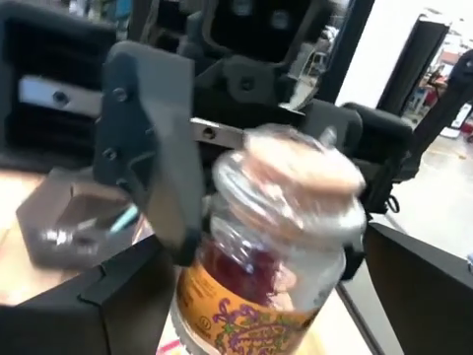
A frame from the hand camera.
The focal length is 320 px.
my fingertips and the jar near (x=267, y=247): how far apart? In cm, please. Something like 3.1 cm.
